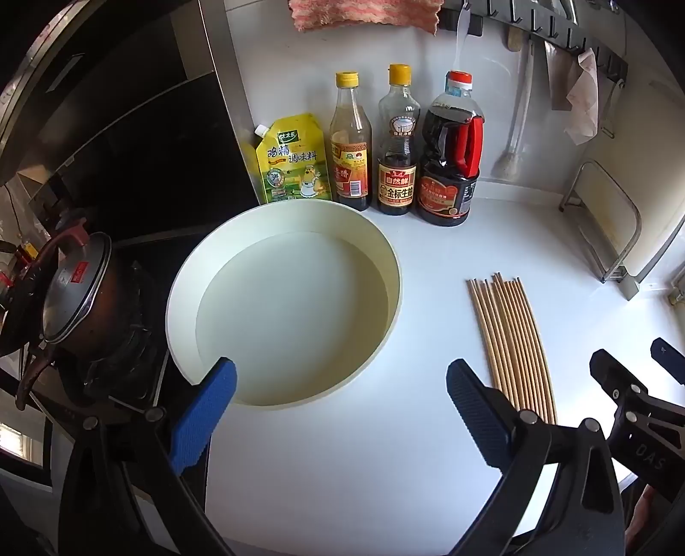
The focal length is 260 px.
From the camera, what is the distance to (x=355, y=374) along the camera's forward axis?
214mm

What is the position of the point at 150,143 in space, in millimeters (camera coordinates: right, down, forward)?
(-325, -243, 306)

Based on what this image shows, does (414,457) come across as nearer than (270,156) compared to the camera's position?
Yes

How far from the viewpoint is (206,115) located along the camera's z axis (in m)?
0.28

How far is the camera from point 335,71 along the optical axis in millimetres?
304

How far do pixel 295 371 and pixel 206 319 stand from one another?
0.15 meters

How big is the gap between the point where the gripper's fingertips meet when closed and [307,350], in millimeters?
166

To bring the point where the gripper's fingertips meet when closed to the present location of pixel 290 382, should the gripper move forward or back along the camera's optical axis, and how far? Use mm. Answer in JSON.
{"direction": "forward", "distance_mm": 134}

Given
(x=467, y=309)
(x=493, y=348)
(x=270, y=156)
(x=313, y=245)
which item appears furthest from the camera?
(x=270, y=156)

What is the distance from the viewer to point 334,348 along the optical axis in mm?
286

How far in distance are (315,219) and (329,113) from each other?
18.9 cm

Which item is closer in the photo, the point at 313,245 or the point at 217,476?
the point at 217,476

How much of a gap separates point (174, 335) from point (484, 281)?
1.386 feet

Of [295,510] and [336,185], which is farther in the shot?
[336,185]

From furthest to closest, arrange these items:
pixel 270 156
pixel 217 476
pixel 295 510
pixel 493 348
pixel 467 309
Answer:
pixel 270 156 > pixel 467 309 > pixel 493 348 > pixel 217 476 > pixel 295 510

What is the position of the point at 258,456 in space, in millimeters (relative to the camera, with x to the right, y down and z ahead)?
(-94, 191, 239)

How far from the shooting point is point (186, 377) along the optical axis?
0.712 feet

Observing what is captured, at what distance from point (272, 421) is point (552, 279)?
0.47 m

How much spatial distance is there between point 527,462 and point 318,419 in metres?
0.25

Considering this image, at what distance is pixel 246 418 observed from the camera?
0.873ft

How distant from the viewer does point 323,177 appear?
17.15 inches

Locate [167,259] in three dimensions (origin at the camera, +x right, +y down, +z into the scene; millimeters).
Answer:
(-350, -54, 437)

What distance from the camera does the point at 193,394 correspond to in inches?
2.94

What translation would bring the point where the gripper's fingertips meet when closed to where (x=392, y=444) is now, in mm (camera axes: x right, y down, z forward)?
(54, 134, 109)

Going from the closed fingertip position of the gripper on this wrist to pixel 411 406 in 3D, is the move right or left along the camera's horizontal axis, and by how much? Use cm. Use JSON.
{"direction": "right", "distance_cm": 7.7}

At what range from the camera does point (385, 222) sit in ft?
1.43

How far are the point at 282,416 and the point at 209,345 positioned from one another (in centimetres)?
12.8
